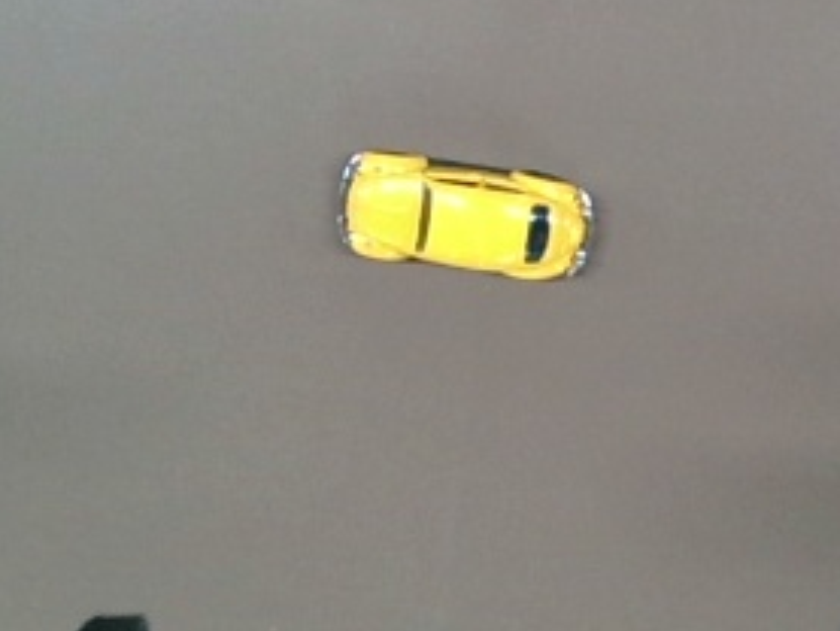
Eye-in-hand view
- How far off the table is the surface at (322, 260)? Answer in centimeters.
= 0.0
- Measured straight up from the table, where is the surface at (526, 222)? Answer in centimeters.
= 3.2
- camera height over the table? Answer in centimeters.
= 53.3
